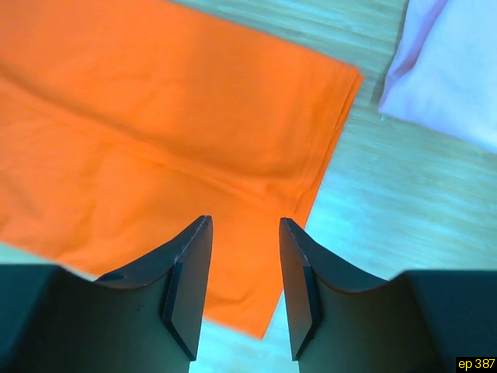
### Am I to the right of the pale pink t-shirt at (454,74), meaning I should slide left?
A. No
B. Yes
A.

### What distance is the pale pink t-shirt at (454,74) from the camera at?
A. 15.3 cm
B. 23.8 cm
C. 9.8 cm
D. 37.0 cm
B.

